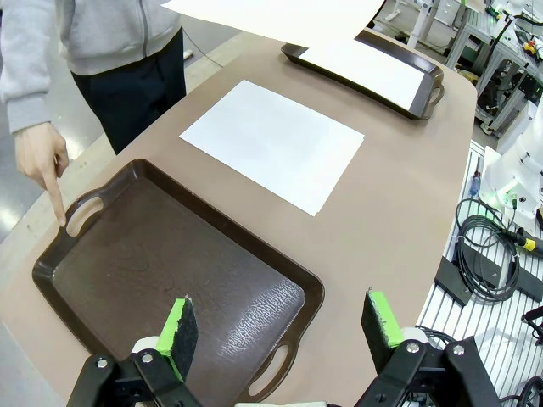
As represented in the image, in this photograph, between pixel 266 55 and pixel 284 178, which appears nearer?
pixel 284 178

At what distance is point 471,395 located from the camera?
0.063m

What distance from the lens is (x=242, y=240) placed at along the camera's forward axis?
45.1 cm

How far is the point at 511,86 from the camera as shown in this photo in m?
1.748

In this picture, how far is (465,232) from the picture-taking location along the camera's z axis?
25.44 inches

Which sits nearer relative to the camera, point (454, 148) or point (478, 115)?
point (454, 148)

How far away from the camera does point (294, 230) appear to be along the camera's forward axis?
48.1 cm

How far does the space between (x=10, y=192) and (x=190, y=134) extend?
68.28 inches

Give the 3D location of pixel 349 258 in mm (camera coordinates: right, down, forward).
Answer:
(126, 79, 463)

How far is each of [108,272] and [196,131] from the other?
30.8 centimetres

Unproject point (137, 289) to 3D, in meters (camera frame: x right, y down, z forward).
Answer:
(-0.194, 0.121, 0.412)

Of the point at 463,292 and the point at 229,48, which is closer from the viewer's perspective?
the point at 463,292

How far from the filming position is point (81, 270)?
1.366ft

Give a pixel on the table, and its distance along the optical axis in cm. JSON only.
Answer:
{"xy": [399, 220], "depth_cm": 50.1}

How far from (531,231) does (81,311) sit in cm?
110.1

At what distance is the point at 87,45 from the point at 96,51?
24 mm

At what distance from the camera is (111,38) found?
504 millimetres

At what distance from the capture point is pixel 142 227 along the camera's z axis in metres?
0.460
